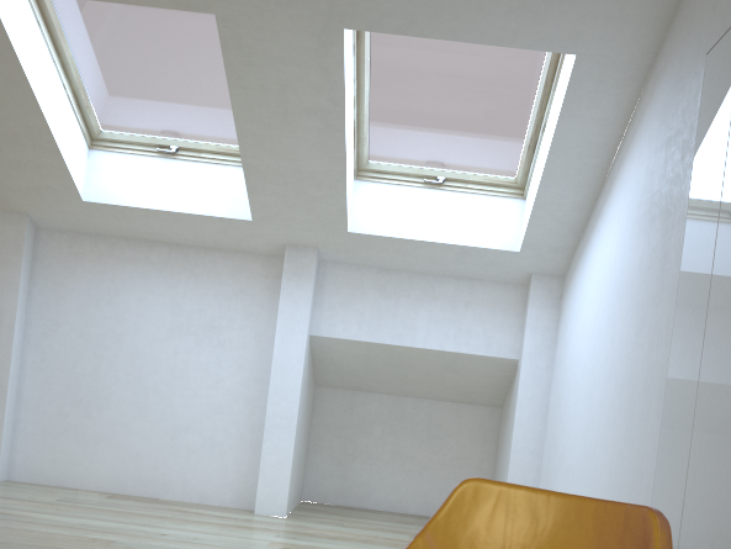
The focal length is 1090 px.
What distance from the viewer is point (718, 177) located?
366 cm

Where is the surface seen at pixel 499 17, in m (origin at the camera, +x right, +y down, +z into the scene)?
(0.58, -1.10, 4.90)

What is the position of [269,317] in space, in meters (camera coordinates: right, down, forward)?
(-0.62, 0.28, 7.11)

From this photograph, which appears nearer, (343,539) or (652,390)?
(652,390)

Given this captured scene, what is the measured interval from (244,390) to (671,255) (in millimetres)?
3576

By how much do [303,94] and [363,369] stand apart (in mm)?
2480

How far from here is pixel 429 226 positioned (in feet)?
22.1

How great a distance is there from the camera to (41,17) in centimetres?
586

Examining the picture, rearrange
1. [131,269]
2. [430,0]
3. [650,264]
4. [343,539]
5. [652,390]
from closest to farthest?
[652,390], [650,264], [430,0], [343,539], [131,269]

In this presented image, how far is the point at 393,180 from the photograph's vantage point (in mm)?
6763

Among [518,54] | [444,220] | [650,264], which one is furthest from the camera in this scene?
[444,220]

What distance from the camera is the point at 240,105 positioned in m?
5.73

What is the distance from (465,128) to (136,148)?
2.03m

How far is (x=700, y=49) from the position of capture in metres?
4.18

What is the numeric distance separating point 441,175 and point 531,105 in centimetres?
87

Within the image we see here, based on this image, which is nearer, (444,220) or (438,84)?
(438,84)

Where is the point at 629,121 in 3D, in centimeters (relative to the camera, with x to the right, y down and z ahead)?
(128, -74, 542)

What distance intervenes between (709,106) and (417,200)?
2.97 meters

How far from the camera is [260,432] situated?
23.1 ft

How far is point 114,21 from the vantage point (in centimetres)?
590

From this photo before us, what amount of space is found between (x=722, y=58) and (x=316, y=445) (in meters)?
4.75

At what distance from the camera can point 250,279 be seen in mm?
7137
